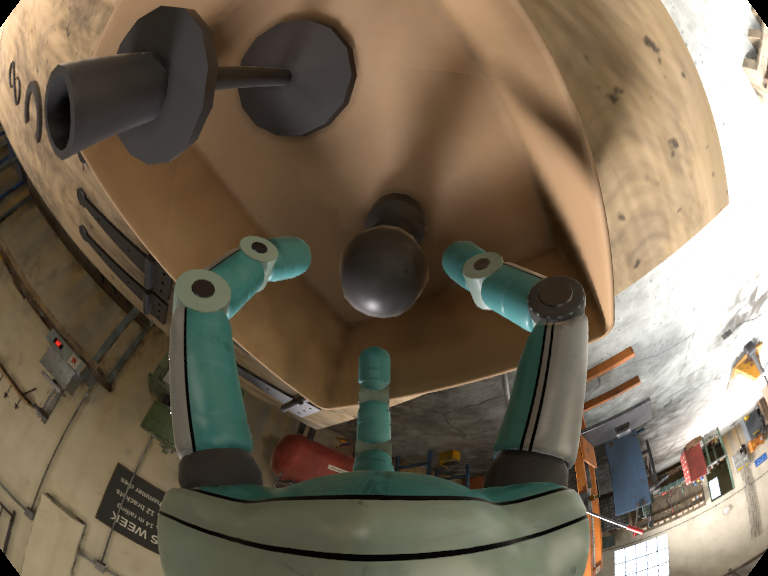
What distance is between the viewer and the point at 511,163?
0.533ft

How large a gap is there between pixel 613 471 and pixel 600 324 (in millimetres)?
3401

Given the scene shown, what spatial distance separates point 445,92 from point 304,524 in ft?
0.640

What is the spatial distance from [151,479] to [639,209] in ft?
9.192

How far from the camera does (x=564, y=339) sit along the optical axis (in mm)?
58

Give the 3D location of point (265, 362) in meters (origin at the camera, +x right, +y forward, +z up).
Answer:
(-0.085, 0.184, -0.054)

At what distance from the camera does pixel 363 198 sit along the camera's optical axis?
19.7 centimetres

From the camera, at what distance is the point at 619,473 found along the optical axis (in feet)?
5.562

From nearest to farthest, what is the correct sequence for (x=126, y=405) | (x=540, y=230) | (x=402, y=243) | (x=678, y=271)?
(x=402, y=243)
(x=540, y=230)
(x=678, y=271)
(x=126, y=405)

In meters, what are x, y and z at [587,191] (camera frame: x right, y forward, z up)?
(0.080, 0.085, 0.038)

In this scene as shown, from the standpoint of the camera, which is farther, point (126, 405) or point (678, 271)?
point (126, 405)

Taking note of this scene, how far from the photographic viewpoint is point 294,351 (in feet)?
0.694

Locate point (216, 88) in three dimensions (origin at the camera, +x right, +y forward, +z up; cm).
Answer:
(-7.2, 8.3, 8.5)

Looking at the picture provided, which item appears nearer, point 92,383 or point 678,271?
point 678,271

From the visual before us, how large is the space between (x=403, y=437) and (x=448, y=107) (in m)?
2.954

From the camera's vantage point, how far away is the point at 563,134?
0.262 ft

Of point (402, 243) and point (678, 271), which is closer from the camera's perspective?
point (402, 243)

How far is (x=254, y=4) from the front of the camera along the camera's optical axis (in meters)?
0.106

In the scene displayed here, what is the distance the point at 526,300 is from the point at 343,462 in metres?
2.542

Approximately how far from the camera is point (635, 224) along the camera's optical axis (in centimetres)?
16.6

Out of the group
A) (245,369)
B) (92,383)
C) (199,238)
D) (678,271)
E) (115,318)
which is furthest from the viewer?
(115,318)

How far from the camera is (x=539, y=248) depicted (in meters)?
0.197

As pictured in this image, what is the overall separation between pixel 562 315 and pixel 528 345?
0.041 ft
